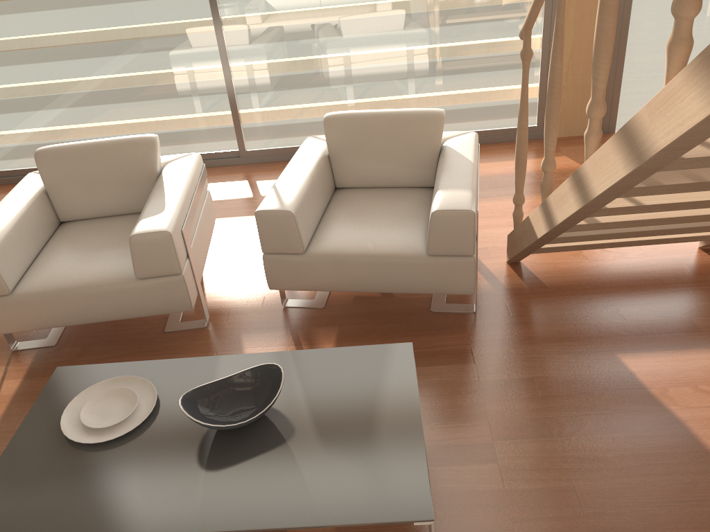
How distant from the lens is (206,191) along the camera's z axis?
317 centimetres

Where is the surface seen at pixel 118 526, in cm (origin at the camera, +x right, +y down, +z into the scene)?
(-61, 67, 158)

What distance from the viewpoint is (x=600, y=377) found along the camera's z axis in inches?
90.9

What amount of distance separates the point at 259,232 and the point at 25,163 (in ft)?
9.70

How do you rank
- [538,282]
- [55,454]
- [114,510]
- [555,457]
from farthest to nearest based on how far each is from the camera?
[538,282] → [555,457] → [55,454] → [114,510]

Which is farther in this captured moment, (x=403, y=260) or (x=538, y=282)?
(x=538, y=282)

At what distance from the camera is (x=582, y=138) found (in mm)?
4348

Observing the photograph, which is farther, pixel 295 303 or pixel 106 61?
pixel 106 61

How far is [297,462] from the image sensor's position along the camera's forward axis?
5.61 feet

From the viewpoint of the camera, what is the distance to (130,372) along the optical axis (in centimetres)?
211

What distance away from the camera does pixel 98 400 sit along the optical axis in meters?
1.99

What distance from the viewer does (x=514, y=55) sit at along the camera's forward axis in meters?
4.12

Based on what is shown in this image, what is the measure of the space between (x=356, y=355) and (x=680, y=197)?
1.20 meters

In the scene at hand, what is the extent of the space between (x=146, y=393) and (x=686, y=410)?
1832mm

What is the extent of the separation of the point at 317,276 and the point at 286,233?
0.76ft

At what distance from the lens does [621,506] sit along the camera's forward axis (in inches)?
72.4

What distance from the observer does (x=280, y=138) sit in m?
4.42

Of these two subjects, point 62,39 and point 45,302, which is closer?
point 45,302

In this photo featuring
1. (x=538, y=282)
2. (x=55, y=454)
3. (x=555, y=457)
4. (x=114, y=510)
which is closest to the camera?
(x=114, y=510)

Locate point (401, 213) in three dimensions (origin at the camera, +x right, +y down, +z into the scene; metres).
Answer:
(0.21, -0.24, 2.73)

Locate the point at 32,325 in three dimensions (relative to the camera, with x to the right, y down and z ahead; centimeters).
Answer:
(-134, 25, 256)

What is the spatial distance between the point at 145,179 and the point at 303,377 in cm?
146

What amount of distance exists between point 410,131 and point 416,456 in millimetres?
1647
